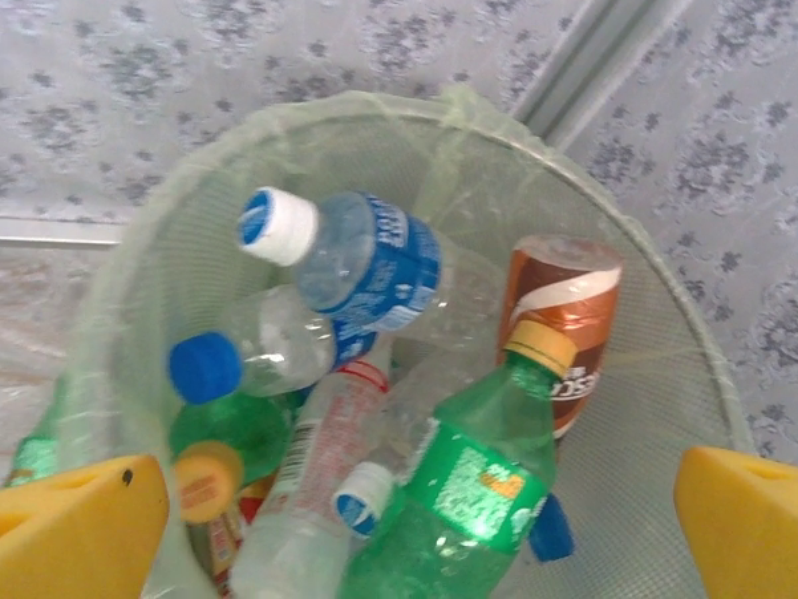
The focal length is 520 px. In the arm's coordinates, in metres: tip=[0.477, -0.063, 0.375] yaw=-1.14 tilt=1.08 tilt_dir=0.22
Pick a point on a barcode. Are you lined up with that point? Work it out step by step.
Barcode: at (291, 469)
Where the gripper would land if lowered straight down: (274, 573)
Error right in the image ≈ 0.004 m
Error up in the image ≈ 0.052 m
Image right, in the arm's axes = (cos(yaw), sin(yaw)) = (cos(-1.14), sin(-1.14)) = (0.418, -0.909)
Image up, in the arm's axes = (-sin(yaw), cos(yaw)) = (0.909, 0.418)
Move = error right × image right + error up × image up = 0.004 × (0.418, -0.909) + 0.052 × (0.909, 0.418) = (0.049, 0.018) m
Goal = tip + move = (0.477, -0.063) + (0.049, 0.018) = (0.526, -0.045) m
Length of the move = √(0.049² + 0.018²) = 0.052 m
Lined up (within 0.02 m)? 0.052 ≥ 0.02, so no
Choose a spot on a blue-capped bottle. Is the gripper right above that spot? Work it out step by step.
Blue-capped bottle: at (371, 266)
Where the gripper would land if lowered straight down: (274, 573)
Error right in the image ≈ 0.013 m
Error up in the image ≈ 0.112 m
Image right, in the arm's axes = (cos(yaw), sin(yaw)) = (cos(-1.14), sin(-1.14)) = (0.418, -0.909)
Image up, in the arm's axes = (-sin(yaw), cos(yaw)) = (0.909, 0.418)
Move = error right × image right + error up × image up = 0.013 × (0.418, -0.909) + 0.112 × (0.909, 0.418) = (0.107, 0.035) m
Goal = tip + move = (0.477, -0.063) + (0.107, 0.035) = (0.584, -0.028) m
Length of the move = √(0.107² + 0.035²) = 0.113 m
Lined up (within 0.02 m)? 0.113 ≥ 0.02, so no
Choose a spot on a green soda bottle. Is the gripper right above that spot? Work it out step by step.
Green soda bottle: at (481, 476)
Where the gripper would land if lowered straight down: (274, 573)
Error right in the image ≈ 0.064 m
Error up in the image ≈ 0.028 m
Image right, in the arm's axes = (cos(yaw), sin(yaw)) = (cos(-1.14), sin(-1.14)) = (0.418, -0.909)
Image up, in the arm's axes = (-sin(yaw), cos(yaw)) = (0.909, 0.418)
Move = error right × image right + error up × image up = 0.064 × (0.418, -0.909) + 0.028 × (0.909, 0.418) = (0.052, -0.046) m
Goal = tip + move = (0.477, -0.063) + (0.052, -0.046) = (0.529, -0.109) m
Length of the move = √(0.052² + (-0.046)²) = 0.069 m
Lined up (within 0.02 m)? 0.069 ≥ 0.02, so no
